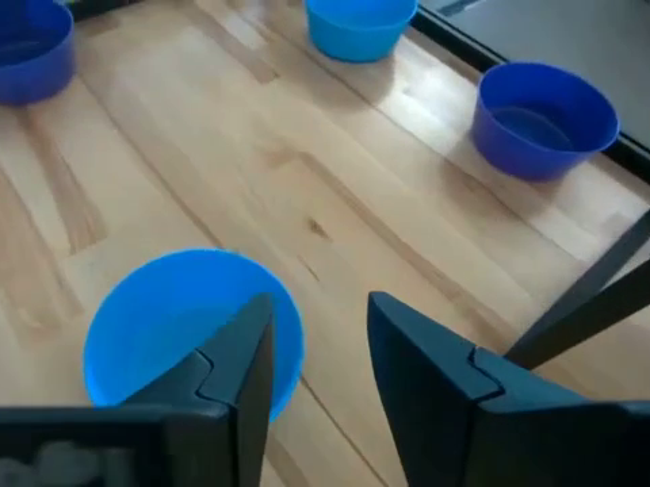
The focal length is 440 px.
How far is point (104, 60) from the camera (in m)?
0.451
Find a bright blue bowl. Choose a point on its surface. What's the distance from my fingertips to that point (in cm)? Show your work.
Where the fingertips would meet: at (330, 316), depth ≈ 10.9 cm
Bright blue bowl: at (350, 38), depth ≈ 43.8 cm
Ahead = object depth − fingertip depth = 43.8 − 10.9 = 32.9 cm
Right of the fingertips ≈ 5.2 cm
Down from the fingertips ≈ -22.1 cm
Distance = √(ahead² + right² + down²) = √(32.9² + 5.2² + (-22.1)²) = 40.0 cm
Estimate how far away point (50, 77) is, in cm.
39.8
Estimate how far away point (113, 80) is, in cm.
43.4
